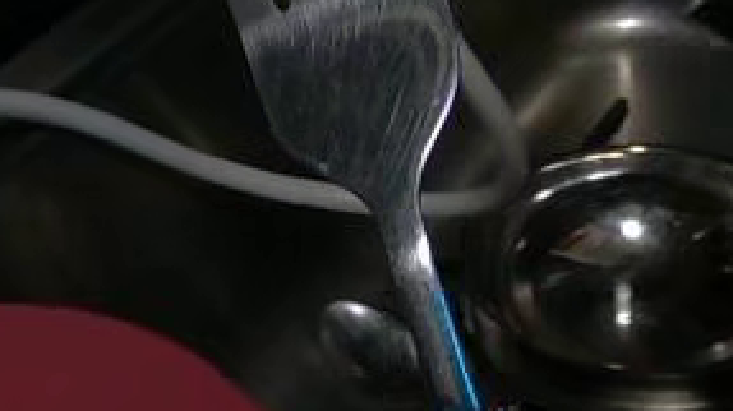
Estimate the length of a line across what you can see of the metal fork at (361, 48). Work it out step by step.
Actual span ~ 2.3 cm
Endpoints: (256, 85), (449, 19)
Span in pixels = sqrt((449 - 256)**2 + (85 - 19)**2) = 204 px
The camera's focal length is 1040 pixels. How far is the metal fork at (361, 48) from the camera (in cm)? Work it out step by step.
Distance = focal length * actual span / span in pixels = 1040 * 2.3 / 204 = 11.7 cm
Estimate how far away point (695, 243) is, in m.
0.490
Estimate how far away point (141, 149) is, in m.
0.402
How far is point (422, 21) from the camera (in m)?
0.113
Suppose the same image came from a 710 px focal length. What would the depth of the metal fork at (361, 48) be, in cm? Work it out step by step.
Distance = focal length * actual span / span in pixels = 710 * 2.3 / 204 = 8.0 cm
